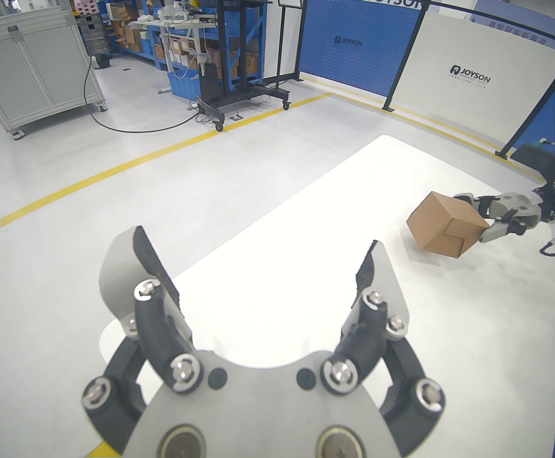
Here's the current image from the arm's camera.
Input: For this image, is the camera closer to the spot at x=369, y=283 or not, when compared with the spot at x=204, y=338? Reply YES or NO.
Output: YES
Input: What's the camera depth reading for the spot at x=145, y=195? I need it in metres. Leave out the unit.
Output: 1.34
Input: camera to the spot at x=47, y=145 distance pls
I need it in metres. Leave out the unit.
Output: 1.66
Input: Is the separation between the spot at x=48, y=84 and the camera under 1 m? Reply YES or NO.
Output: NO
Input: Please determine how far apart the spot at x=47, y=145 and the spot at x=369, y=283 are. I need it in metres. Leave out the unit.
Output: 2.63
